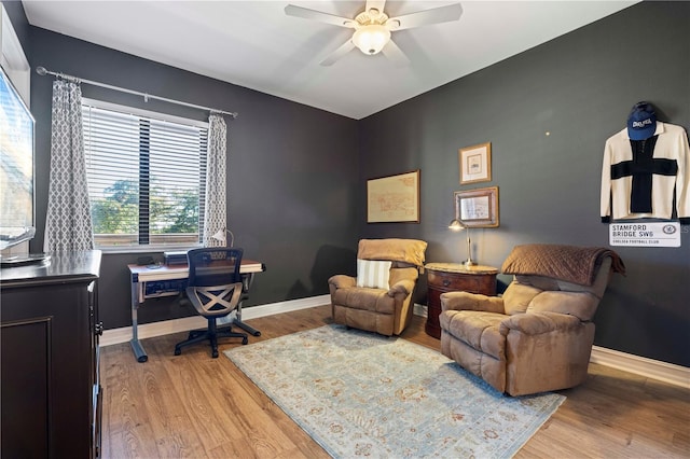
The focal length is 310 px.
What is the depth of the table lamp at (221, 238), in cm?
342.2
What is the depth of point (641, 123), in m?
2.356
